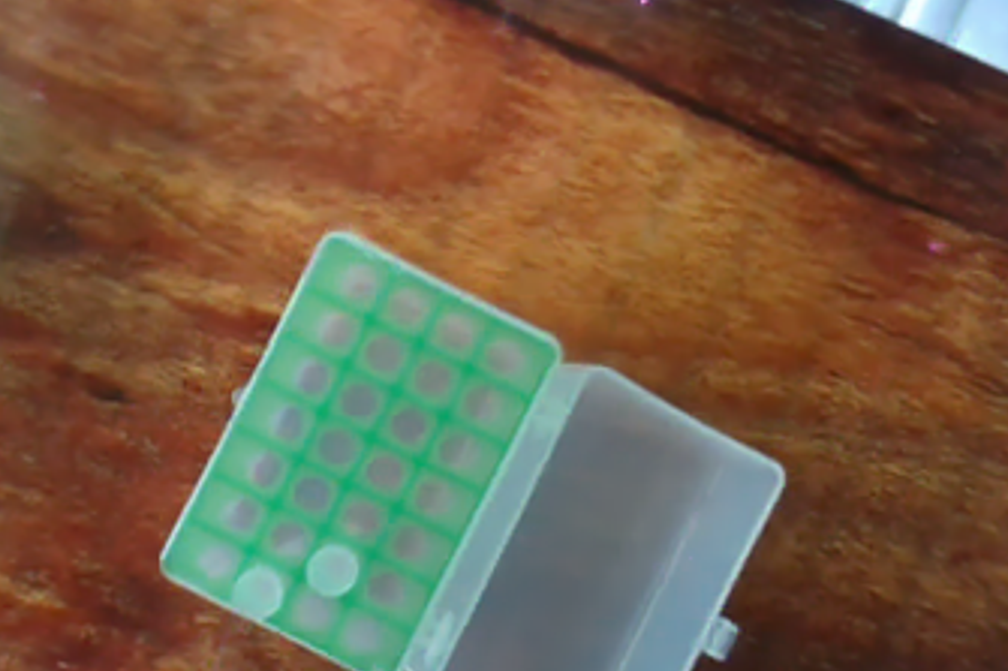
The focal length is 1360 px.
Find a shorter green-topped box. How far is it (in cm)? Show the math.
Location: (470, 516)
Endpoints: (241, 397), (725, 639)
Size in pixels = √((725 − 241)² + (639 − 397)²) = 541 px
True size ≈ 18.9 cm
Distance = focal length × true size / size in pixels = 1360 × 18.9 / 541 = 47.5 cm
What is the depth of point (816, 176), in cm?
56.5
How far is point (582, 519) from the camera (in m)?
0.539
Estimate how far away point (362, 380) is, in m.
0.434
